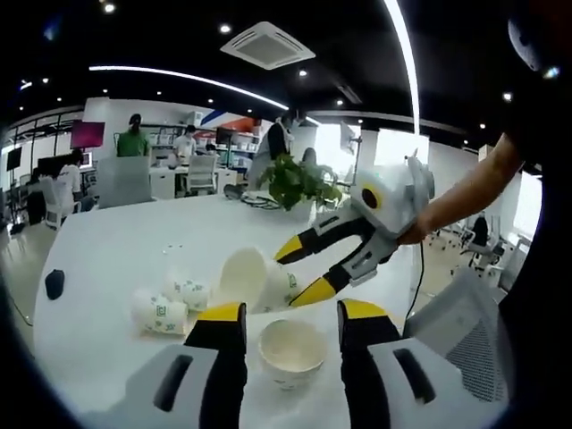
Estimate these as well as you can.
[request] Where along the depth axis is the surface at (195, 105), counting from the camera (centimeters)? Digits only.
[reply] 437
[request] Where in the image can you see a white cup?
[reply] (290, 350)
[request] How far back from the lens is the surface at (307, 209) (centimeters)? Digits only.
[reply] 92
